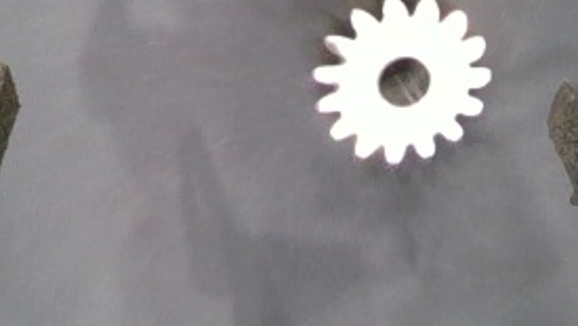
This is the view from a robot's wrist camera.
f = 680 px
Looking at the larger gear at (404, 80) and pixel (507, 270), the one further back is pixel (507, 270).
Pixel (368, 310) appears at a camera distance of 27 centimeters.
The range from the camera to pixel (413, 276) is 27 centimeters.
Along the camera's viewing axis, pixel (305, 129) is 24 centimeters out.
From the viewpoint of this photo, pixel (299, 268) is 26 centimeters away.
